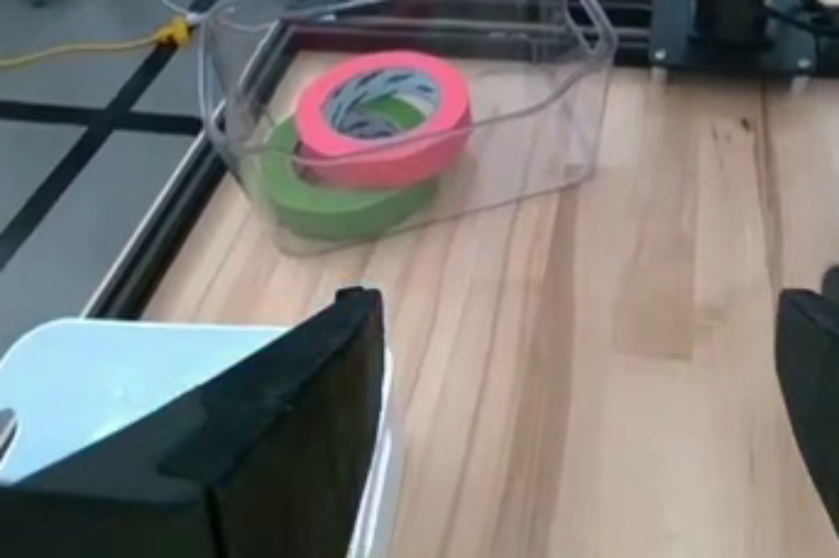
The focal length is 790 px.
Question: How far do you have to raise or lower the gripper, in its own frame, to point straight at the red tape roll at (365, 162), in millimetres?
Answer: It's 100 millimeters down.

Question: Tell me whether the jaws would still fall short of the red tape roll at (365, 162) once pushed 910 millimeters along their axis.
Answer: no

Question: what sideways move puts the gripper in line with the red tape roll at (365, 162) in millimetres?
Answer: Looks like 108 millimeters left.

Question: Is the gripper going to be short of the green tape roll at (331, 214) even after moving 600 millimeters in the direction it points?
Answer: no

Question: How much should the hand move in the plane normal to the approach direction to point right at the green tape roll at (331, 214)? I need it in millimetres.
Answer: It's 131 millimeters left and 133 millimeters down.

